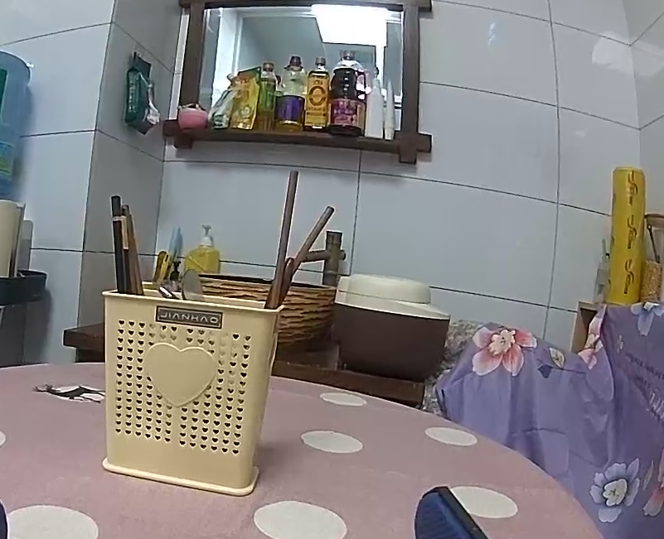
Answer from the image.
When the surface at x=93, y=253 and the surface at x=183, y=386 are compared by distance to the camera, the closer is the surface at x=183, y=386.
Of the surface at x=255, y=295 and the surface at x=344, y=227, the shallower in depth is the surface at x=255, y=295.
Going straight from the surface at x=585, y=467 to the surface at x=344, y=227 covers 89 cm.
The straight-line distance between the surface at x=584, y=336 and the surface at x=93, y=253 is 133 cm.
